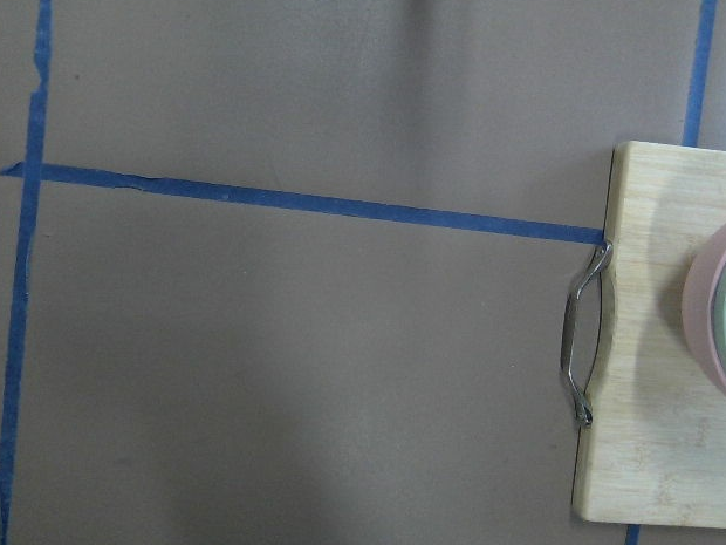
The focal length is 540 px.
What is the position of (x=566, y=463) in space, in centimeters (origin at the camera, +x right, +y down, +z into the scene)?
(13.2, 12.5, 35.4)

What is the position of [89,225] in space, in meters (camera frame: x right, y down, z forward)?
(-0.164, -0.028, 0.323)

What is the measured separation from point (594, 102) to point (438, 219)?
4.86 inches

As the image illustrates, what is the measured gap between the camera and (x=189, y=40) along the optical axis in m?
0.321

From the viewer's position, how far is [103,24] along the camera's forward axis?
0.317 m

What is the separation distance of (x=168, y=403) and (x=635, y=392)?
0.290 meters

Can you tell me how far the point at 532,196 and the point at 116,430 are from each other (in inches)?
11.65

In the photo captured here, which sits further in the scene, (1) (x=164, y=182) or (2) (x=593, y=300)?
(2) (x=593, y=300)

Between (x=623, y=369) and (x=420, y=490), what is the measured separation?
148 millimetres

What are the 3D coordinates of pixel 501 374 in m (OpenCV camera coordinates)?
(0.089, 0.065, 0.347)

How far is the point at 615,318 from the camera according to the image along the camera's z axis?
1.105 ft

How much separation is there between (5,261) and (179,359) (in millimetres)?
117

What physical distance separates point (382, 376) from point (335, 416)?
0.127ft

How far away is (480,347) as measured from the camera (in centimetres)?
34.5

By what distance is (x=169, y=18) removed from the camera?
0.319 meters

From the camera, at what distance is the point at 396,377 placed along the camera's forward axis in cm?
34.2

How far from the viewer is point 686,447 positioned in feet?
1.128

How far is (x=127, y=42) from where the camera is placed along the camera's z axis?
31.8cm

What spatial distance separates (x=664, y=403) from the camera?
0.341m
